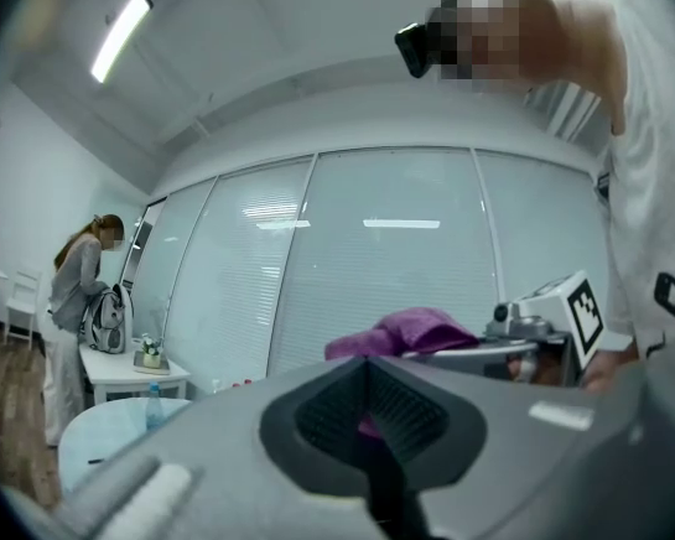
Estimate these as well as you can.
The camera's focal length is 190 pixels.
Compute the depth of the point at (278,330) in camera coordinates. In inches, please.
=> 38 inches
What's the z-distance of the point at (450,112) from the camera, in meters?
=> 1.11 meters
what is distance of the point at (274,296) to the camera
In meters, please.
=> 1.03 meters
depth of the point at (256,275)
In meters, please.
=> 1.11 meters
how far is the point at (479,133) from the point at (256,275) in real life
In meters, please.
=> 1.89 meters
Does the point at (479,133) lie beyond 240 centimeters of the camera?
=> no
